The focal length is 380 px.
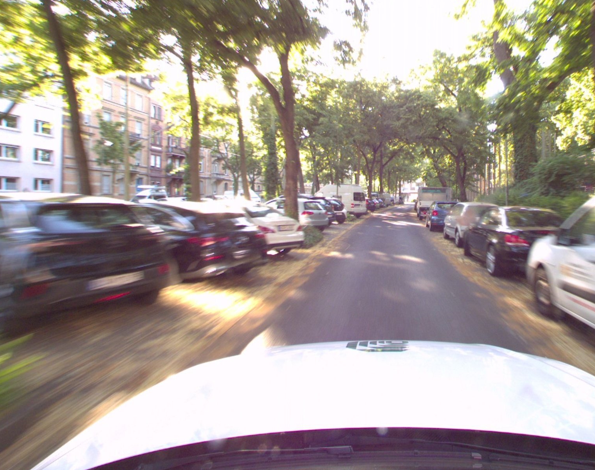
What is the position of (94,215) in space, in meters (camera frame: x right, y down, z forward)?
(-2.40, -0.28, 5.25)

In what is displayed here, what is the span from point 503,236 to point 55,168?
45894 millimetres

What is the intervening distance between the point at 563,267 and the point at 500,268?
10.3ft

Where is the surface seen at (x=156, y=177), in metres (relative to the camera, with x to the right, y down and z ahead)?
(-18.72, -8.17, 57.19)

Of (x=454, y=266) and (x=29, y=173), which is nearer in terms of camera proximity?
(x=454, y=266)

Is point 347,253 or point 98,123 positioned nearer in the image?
point 347,253

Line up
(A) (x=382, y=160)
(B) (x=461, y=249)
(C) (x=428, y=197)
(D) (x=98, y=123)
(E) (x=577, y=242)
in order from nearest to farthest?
(E) (x=577, y=242) → (B) (x=461, y=249) → (C) (x=428, y=197) → (D) (x=98, y=123) → (A) (x=382, y=160)

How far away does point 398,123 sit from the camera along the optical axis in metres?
29.3

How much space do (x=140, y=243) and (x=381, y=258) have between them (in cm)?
613

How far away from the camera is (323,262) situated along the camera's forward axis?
31.3 ft

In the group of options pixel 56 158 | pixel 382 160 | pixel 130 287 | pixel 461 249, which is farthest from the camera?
pixel 382 160

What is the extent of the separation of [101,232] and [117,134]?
29.8 metres

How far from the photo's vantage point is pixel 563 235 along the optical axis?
13.5 feet

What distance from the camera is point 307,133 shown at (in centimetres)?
3645

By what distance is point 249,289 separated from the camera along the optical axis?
22.9 ft

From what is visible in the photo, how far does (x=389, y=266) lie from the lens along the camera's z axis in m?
8.53

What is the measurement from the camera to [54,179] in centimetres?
4296

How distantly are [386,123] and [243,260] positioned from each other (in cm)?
2646

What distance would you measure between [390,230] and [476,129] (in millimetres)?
19338

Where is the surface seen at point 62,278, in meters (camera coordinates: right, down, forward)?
(-2.44, 0.42, 4.75)

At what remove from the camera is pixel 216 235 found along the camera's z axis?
6817 millimetres

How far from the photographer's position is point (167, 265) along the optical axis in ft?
19.0

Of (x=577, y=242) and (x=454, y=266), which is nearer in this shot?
(x=577, y=242)
